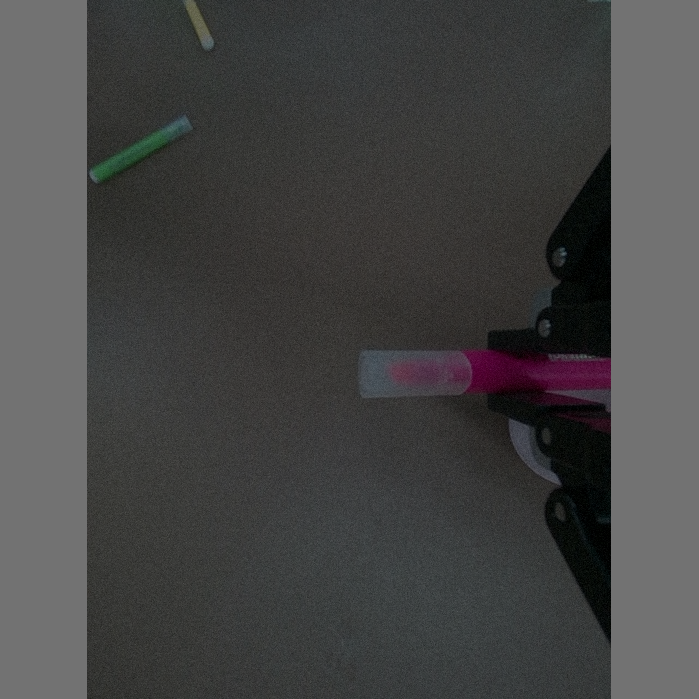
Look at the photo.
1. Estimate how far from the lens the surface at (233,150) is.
approximately 47.0 cm
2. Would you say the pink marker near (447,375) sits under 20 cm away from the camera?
yes
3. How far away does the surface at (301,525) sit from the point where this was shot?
approximately 31.7 cm
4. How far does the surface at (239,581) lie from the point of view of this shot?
approximately 31.2 cm
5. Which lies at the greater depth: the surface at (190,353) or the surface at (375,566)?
the surface at (190,353)
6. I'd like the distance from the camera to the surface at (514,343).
approximately 14.0 cm
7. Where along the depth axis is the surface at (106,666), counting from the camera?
approximately 30.9 cm
